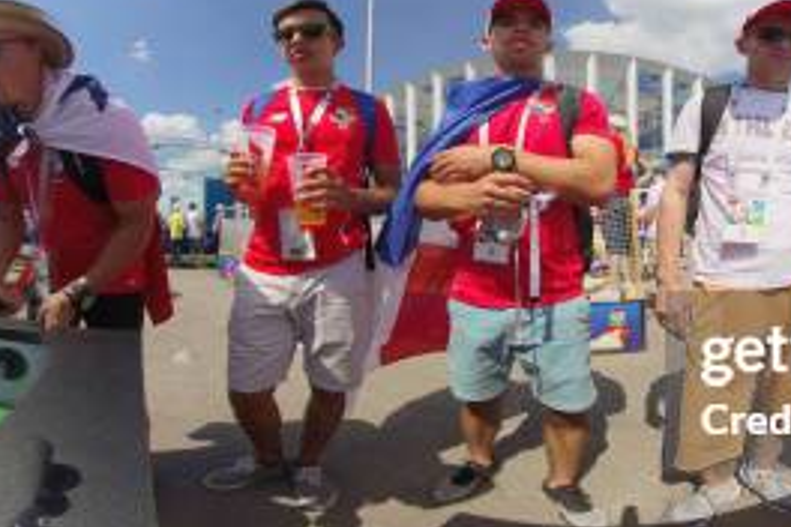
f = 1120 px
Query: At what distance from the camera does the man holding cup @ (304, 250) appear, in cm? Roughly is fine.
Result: It's about 337cm away.
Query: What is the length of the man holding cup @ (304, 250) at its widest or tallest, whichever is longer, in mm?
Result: It's 1489mm long.
